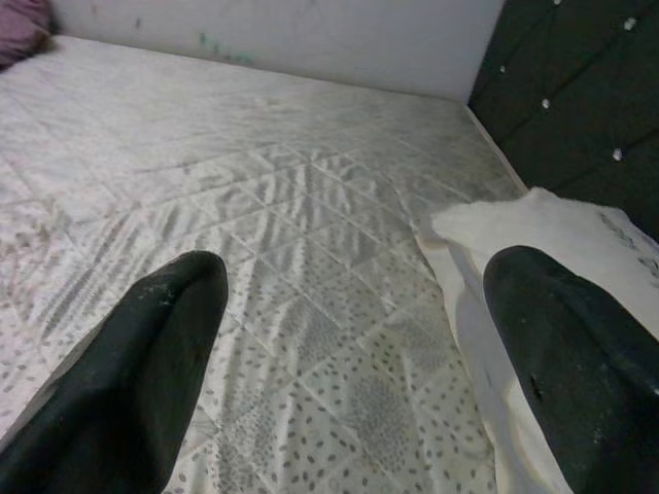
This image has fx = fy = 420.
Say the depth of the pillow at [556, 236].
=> 50.9 cm.
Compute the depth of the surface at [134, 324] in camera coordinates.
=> 6.6 cm.
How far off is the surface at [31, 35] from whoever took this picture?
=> 102.0 cm.
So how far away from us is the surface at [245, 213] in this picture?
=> 69.0 cm.
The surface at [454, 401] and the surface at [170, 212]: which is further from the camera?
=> The surface at [170, 212].
